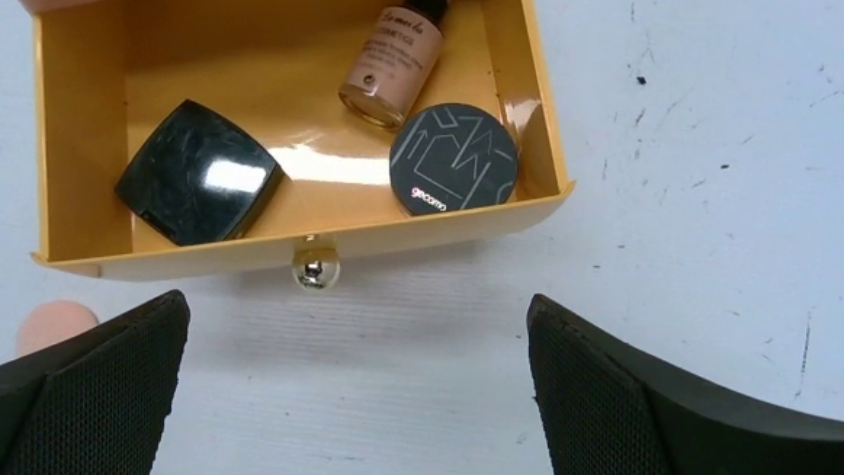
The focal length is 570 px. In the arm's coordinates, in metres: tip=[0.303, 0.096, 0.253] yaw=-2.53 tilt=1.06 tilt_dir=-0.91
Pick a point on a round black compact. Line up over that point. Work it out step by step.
Round black compact: at (453, 159)
Spot straight below the gripper: (399, 328)
Error right in the image: about 0.032 m
Error up in the image: about 0.078 m
Image right, in the arm's axes = (cos(yaw), sin(yaw)) = (cos(-2.53), sin(-2.53)) = (-0.819, -0.574)
Image up, in the arm's axes = (-sin(yaw), cos(yaw)) = (0.574, -0.819)
Move = error right * image right + error up * image up = 0.032 * (-0.819, -0.574) + 0.078 * (0.574, -0.819) = (0.019, -0.082) m
New position = tip + move = (0.303, 0.096) + (0.019, -0.082) = (0.322, 0.014) m
Length of the move = sqrt(0.019^2 + (-0.082)^2) = 0.084 m
Already lined up (within 0.02 m)? 0.084 >= 0.02, so no
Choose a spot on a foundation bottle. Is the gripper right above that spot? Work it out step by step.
Foundation bottle: at (400, 42)
Spot straight below the gripper: (399, 328)
Error right in the image: about 0.006 m
Error up in the image: about 0.139 m
Image right, in the arm's axes = (cos(yaw), sin(yaw)) = (cos(-2.53), sin(-2.53)) = (-0.819, -0.574)
Image up, in the arm's axes = (-sin(yaw), cos(yaw)) = (0.574, -0.819)
Move = error right * image right + error up * image up = 0.006 * (-0.819, -0.574) + 0.139 * (0.574, -0.819) = (0.075, -0.117) m
New position = tip + move = (0.303, 0.096) + (0.075, -0.117) = (0.378, -0.021) m
Length of the move = sqrt(0.075^2 + (-0.117)^2) = 0.139 m
Lined up (within 0.02 m)? 0.139 >= 0.02, so no
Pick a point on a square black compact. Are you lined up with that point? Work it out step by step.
Square black compact: at (199, 170)
Spot straight below the gripper: (399, 328)
Error right in the image: about -0.095 m
Error up in the image: about 0.075 m
Image right, in the arm's axes = (cos(yaw), sin(yaw)) = (cos(-2.53), sin(-2.53)) = (-0.819, -0.574)
Image up, in the arm's axes = (-sin(yaw), cos(yaw)) = (0.574, -0.819)
Move = error right * image right + error up * image up = -0.095 * (-0.819, -0.574) + 0.075 * (0.574, -0.819) = (0.121, -0.007) m
New position = tip + move = (0.303, 0.096) + (0.121, -0.007) = (0.424, 0.089) m
Length of the move = sqrt(0.121^2 + (-0.007)^2) = 0.121 m
Lined up (within 0.02 m)? 0.121 >= 0.02, so no
